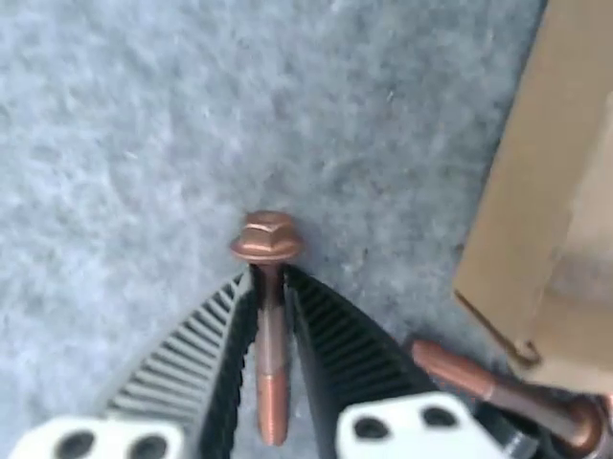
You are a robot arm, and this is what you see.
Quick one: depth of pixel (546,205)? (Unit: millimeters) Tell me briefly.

Relative to the camera, pixel (546,205) sits at a depth of 94 millimeters.

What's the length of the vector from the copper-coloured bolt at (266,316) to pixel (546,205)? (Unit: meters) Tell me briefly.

The 3D distance between the copper-coloured bolt at (266,316) and pixel (546,205) comes to 0.076 meters.

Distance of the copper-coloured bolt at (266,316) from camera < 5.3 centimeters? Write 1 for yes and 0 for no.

0

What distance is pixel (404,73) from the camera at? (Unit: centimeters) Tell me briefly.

Measured from the camera, pixel (404,73) is 11.4 centimeters away.

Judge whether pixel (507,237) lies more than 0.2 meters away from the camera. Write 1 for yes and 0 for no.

0

